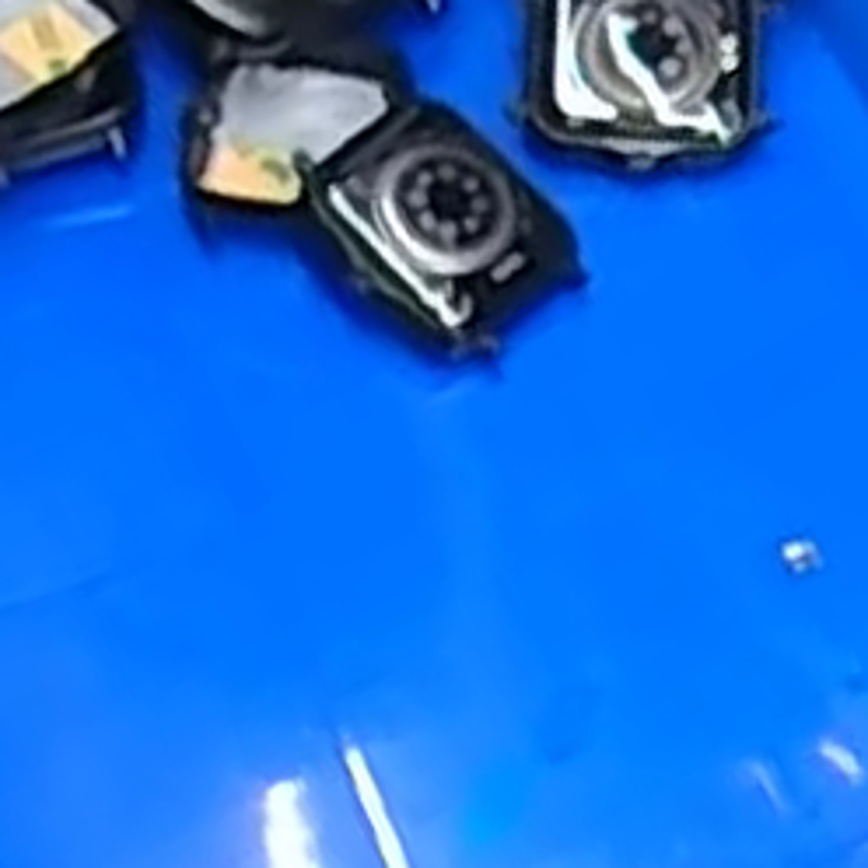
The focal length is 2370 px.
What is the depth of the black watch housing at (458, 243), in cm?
41.6
